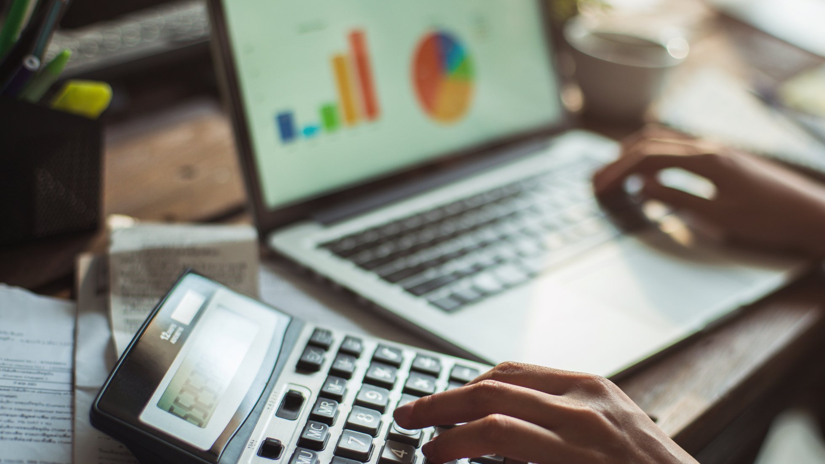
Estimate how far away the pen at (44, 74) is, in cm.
51.9
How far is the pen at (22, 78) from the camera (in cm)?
49.4
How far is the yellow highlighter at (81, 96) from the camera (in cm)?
55.4
